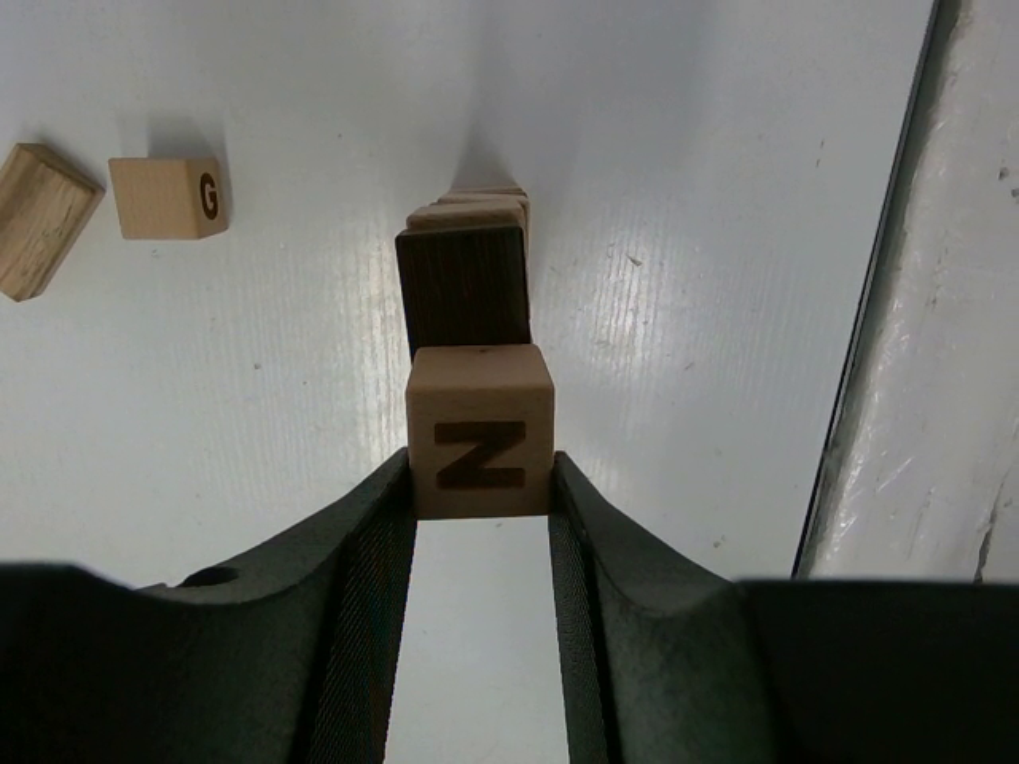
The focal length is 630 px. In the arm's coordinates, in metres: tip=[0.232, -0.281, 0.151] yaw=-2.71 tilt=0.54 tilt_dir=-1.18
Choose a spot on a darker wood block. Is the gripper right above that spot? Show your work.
Darker wood block: pixel (462, 277)
Going straight down, the gripper lands at: (482, 459)
Error right in the picture: about -0.005 m
Error up in the picture: about 0.042 m
Picture right, in the arm's axes = (cos(yaw), sin(yaw)) = (cos(-2.71), sin(-2.71)) = (-0.908, -0.418)
Picture up, in the arm's axes = (-sin(yaw), cos(yaw)) = (0.418, -0.908)
Move = error right * picture right + error up * picture up = -0.005 * (-0.908, -0.418) + 0.042 * (0.418, -0.908) = (0.022, -0.036) m
Target = tip + move = (0.232, -0.281) + (0.022, -0.036) = (0.254, -0.317) m
Length of the move = sqrt(0.022^2 + (-0.036)^2) = 0.042 m
Lined up (within 0.02 m)? 0.042 >= 0.02, so no
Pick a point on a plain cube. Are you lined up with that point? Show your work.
Plain cube: pixel (167, 198)
Going straight down, the gripper lands at: (482, 459)
Error right in the picture: about -0.122 m
Error up in the picture: about 0.054 m
Picture right, in the arm's axes = (cos(yaw), sin(yaw)) = (cos(-2.71), sin(-2.71)) = (-0.908, -0.418)
Picture up, in the arm's axes = (-sin(yaw), cos(yaw)) = (0.418, -0.908)
Move = error right * picture right + error up * picture up = -0.122 * (-0.908, -0.418) + 0.054 * (0.418, -0.908) = (0.133, 0.002) m
Target = tip + move = (0.232, -0.281) + (0.133, 0.002) = (0.365, -0.279) m
Length of the move = sqrt(0.133^2 + 0.002^2) = 0.133 m
Lined up (within 0.02 m)? 0.133 >= 0.02, so no
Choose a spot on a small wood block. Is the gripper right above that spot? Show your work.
Small wood block: pixel (480, 401)
Going straight down, the gripper lands at: (482, 459)
Error right in the picture: about 0.000 m
Error up in the picture: about 0.022 m
Picture right, in the arm's axes = (cos(yaw), sin(yaw)) = (cos(-2.71), sin(-2.71)) = (-0.908, -0.418)
Picture up, in the arm's axes = (-sin(yaw), cos(yaw)) = (0.418, -0.908)
Move = error right * picture right + error up * picture up = 0.000 * (-0.908, -0.418) + 0.022 * (0.418, -0.908) = (0.009, -0.020) m
Target = tip + move = (0.232, -0.281) + (0.009, -0.020) = (0.241, -0.301) m
Length of the move = sqrt(0.009^2 + (-0.020)^2) = 0.022 m
Lined up (within 0.02 m)? 0.022 >= 0.02, so no
